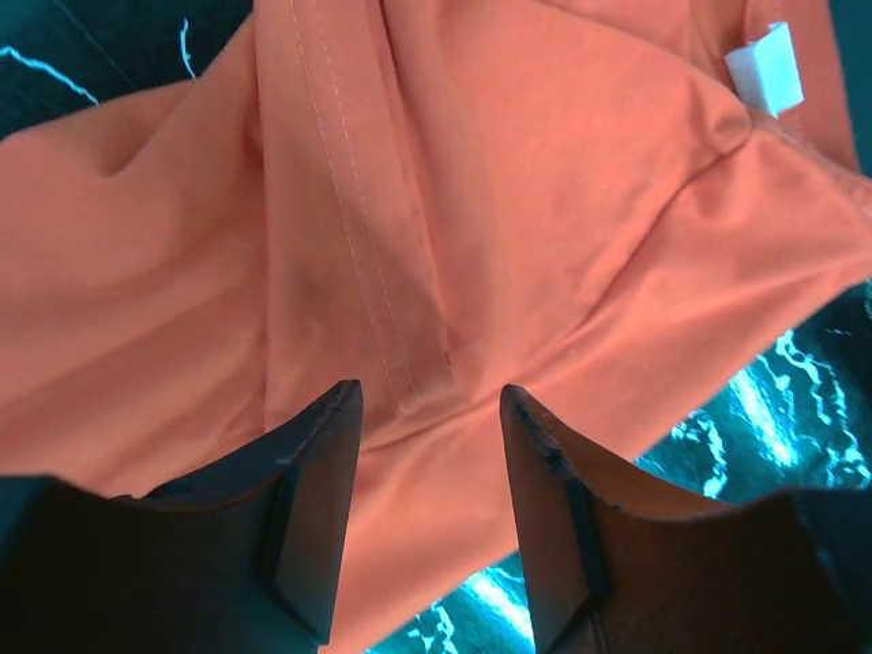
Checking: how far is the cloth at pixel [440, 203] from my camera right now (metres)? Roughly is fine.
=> 0.16 m
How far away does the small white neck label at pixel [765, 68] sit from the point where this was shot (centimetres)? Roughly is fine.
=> 17 cm
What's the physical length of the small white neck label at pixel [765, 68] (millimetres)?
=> 24 mm
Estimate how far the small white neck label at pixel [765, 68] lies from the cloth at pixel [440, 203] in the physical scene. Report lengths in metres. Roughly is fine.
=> 0.12 m
